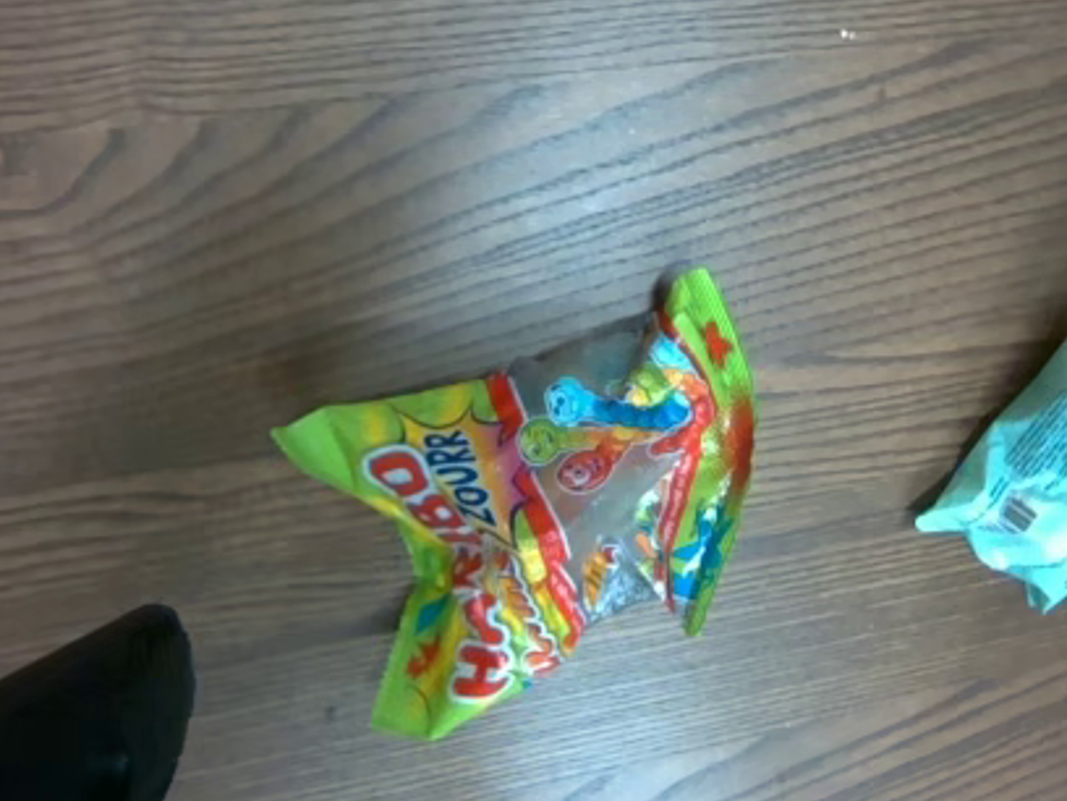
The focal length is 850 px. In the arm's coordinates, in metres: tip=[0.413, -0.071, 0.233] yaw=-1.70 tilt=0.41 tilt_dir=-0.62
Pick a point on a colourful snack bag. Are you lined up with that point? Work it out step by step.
Colourful snack bag: pixel (555, 472)
Spot straight below the gripper: (505, 394)
Gap right in the picture ≈ 0.015 m
Gap up in the picture ≈ -0.025 m
Picture right, in the arm's axes = (cos(yaw), sin(yaw)) = (cos(-1.70), sin(-1.70)) = (-0.129, -0.992)
Picture up, in the arm's axes = (-sin(yaw), cos(yaw)) = (0.992, -0.129)
Move = gap right × picture right + gap up × picture up = 0.015 × (-0.129, -0.992) + (-0.025) × (0.992, -0.129) = (-0.027, -0.012) m
Target = tip + move = (0.413, -0.071) + (-0.027, -0.012) = (0.386, -0.083) m
Distance to move = √((-0.027)² + (-0.012)²) = 0.030 m
Lined up (within 0.02 m)? 0.030 ≥ 0.02, so no
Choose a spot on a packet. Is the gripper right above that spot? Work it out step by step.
Packet: pixel (1055, 482)
Spot straight below the gripper: (505, 394)
Gap right in the picture ≈ 0.223 m
Gap up in the picture ≈ -0.042 m
Picture right, in the arm's axes = (cos(yaw), sin(yaw)) = (cos(-1.70), sin(-1.70)) = (-0.129, -0.992)
Picture up, in the arm's axes = (-sin(yaw), cos(yaw)) = (0.992, -0.129)
Move = gap right × picture right + gap up × picture up = 0.223 × (-0.129, -0.992) + (-0.042) × (0.992, -0.129) = (-0.070, -0.216) m
Target = tip + move = (0.413, -0.071) + (-0.070, -0.216) = (0.343, -0.287) m
Distance to move = √((-0.070)² + (-0.216)²) = 0.227 m
Lined up (within 0.02 m)? 0.227 ≥ 0.02, so no
